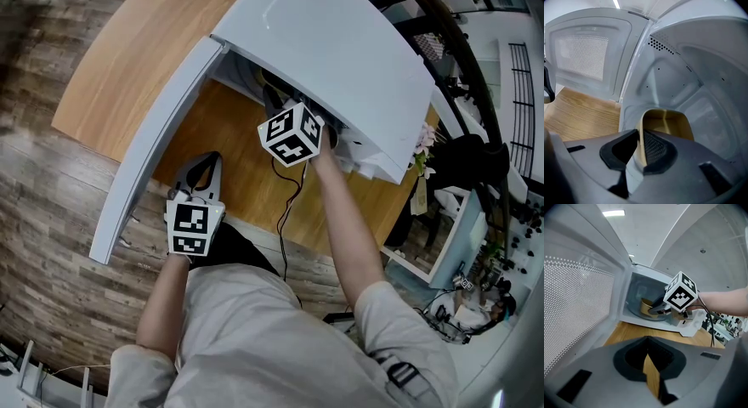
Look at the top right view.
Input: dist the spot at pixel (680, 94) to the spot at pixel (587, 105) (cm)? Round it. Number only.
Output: 34
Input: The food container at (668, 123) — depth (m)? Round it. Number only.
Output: 0.15
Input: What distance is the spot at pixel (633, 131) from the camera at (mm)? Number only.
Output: 97
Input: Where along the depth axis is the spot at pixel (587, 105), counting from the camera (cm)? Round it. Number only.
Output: 14
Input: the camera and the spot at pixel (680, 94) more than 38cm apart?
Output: nope
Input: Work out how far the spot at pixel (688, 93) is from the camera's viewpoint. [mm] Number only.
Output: 220
